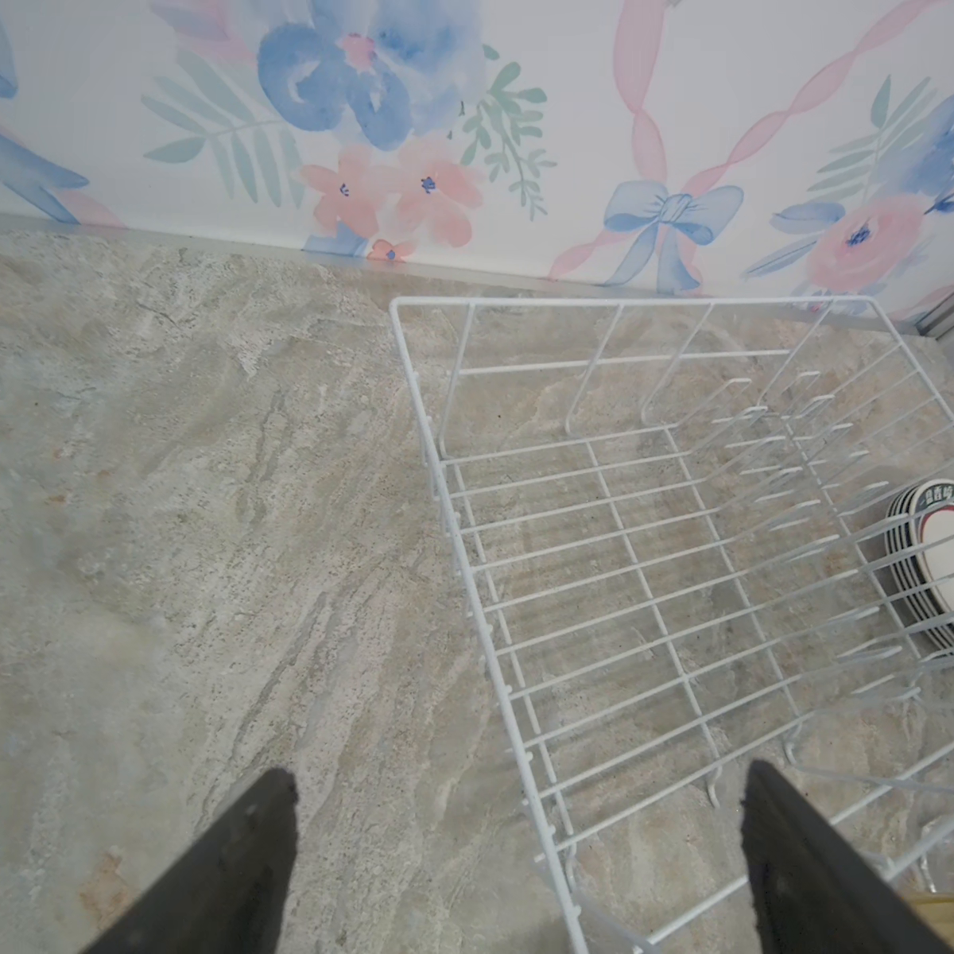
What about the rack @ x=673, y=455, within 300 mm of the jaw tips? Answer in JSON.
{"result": false}
